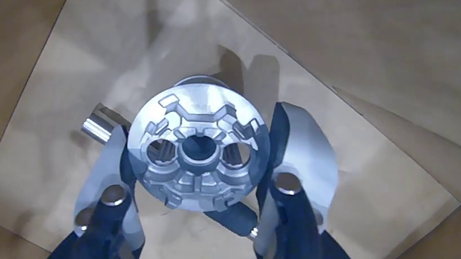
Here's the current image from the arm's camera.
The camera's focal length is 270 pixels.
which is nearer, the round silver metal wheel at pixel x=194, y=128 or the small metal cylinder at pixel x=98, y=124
The round silver metal wheel is in front.

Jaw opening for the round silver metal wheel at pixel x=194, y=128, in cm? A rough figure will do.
I'd put it at 5 centimetres.

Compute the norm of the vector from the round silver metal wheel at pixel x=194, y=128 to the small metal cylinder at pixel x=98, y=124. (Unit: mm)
Roughly 75 millimetres.

